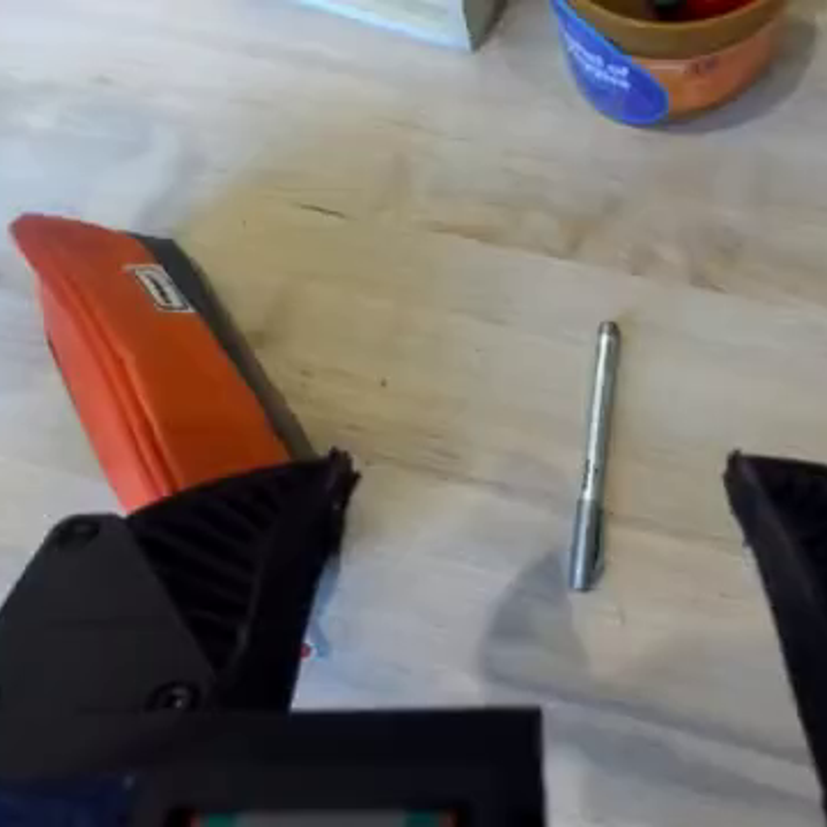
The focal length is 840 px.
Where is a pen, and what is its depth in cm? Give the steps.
Pixel: (589, 449)
Opposite edges: (583, 591), (604, 323)
Span in pixels = √((604 - 583)² + (591 - 323)²) = 269 px
Physical span ≈ 14.1 cm
Depth = focal length · physical span / span in pixels = 840 · 14.1 / 269 = 44.0 cm
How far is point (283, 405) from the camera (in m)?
0.459
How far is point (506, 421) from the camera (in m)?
0.447
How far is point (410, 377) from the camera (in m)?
0.458
